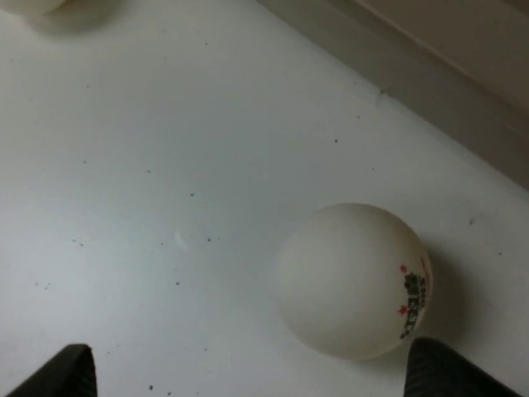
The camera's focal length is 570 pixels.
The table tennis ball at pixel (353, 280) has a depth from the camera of 13.7 centimetres.
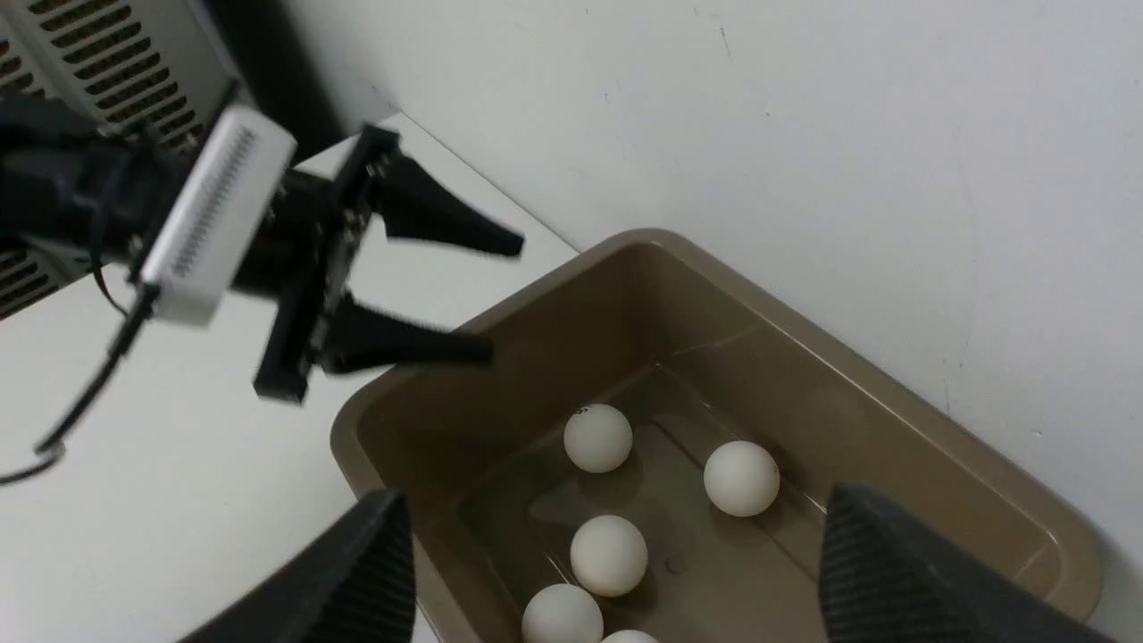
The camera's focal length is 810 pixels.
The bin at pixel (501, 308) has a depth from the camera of 45.8 centimetres.
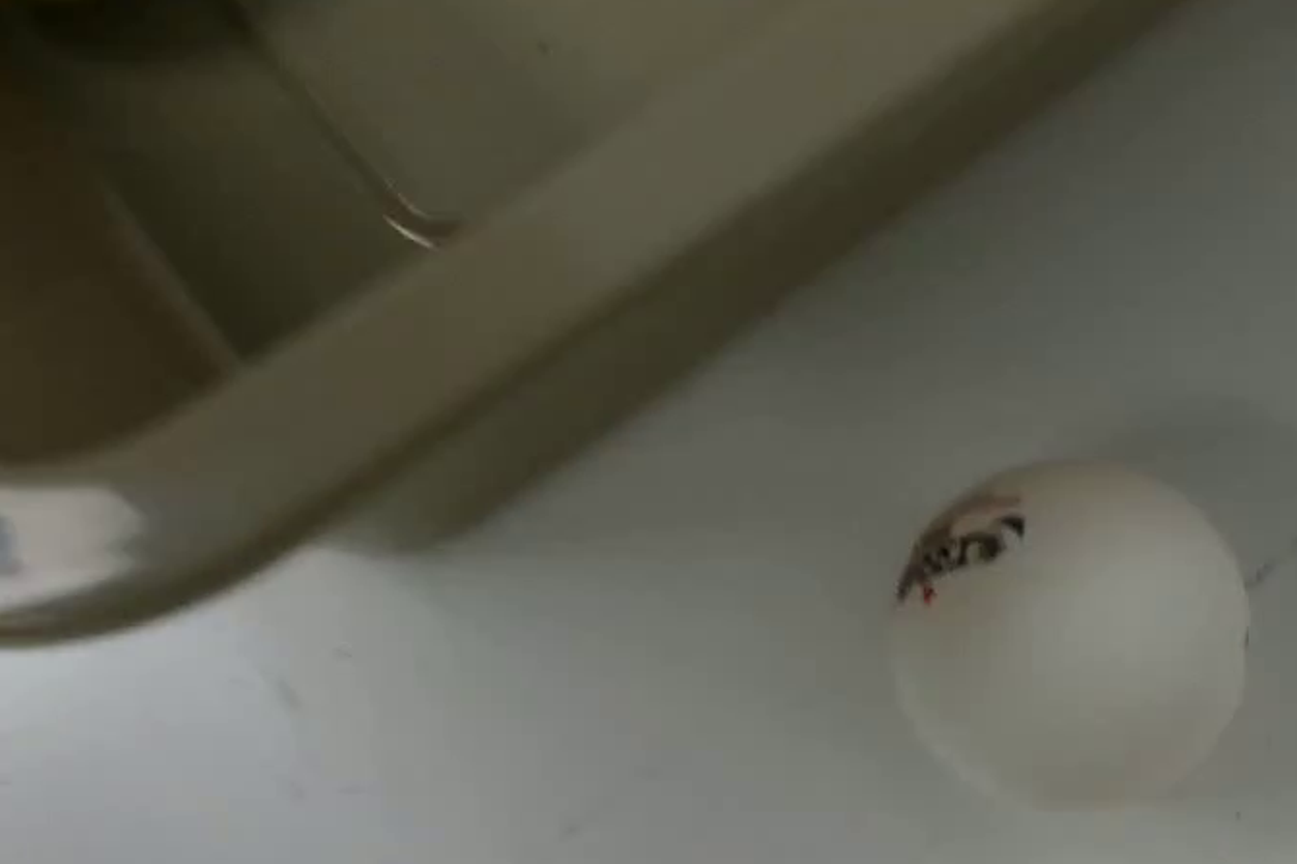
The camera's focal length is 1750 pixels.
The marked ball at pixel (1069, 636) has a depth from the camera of 19.3 centimetres.
